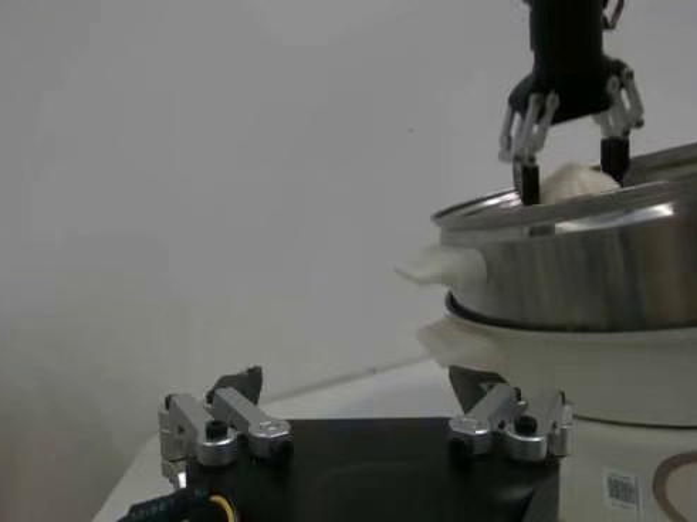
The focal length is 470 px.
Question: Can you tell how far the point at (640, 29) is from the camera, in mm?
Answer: Depth: 666 millimeters.

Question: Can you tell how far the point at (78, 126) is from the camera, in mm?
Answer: Depth: 608 millimeters.

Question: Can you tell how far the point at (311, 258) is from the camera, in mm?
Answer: Depth: 661 millimeters.

